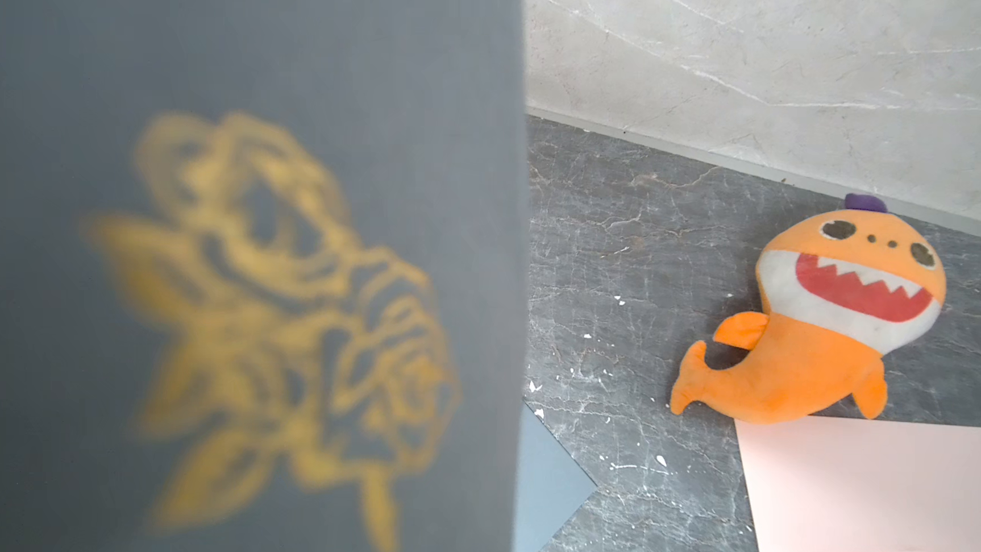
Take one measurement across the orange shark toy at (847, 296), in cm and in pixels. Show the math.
Actual span ≈ 19.1 cm
Opposite edges: (753, 422), (904, 221)
Span in the image = √((904 − 753)² + (422 − 221)²) = 251 px
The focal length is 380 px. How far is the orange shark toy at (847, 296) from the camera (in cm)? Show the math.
Depth = focal length × actual span ÷ span in the image = 380 × 19.1 ÷ 251 = 28.9 cm
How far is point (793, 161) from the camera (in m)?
0.447
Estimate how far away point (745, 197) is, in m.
0.436
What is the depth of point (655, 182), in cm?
45.9
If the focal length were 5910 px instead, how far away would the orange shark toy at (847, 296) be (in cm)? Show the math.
Depth = focal length × actual span ÷ span in the image = 5910 × 19.1 ÷ 251 = 449.7 cm
